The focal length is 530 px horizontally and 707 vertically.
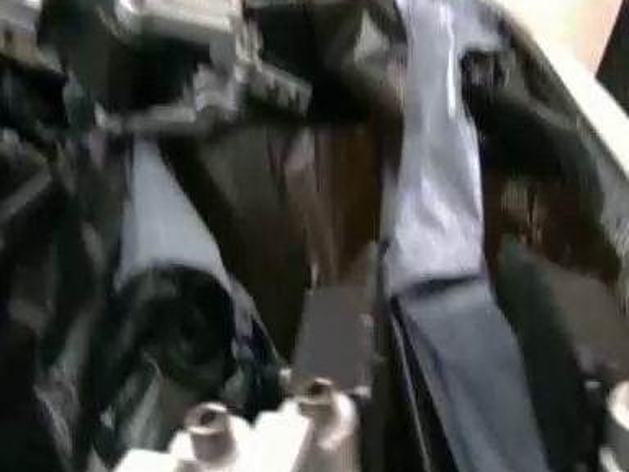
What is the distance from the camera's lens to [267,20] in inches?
8.41

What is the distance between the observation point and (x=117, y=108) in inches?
7.52

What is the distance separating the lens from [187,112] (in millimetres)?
201

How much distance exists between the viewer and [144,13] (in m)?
0.18

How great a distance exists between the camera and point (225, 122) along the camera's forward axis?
0.674ft

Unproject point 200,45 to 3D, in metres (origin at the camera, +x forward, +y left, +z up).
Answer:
(0.194, 0.038, 0.049)

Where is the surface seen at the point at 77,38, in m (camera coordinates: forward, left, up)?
(0.184, 0.075, 0.047)

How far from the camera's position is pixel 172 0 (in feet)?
0.60

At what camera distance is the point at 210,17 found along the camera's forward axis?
0.629 ft

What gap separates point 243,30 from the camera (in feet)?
0.67

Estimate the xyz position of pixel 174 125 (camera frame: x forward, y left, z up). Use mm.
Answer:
(200, 49, 29)

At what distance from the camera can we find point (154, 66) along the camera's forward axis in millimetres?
190
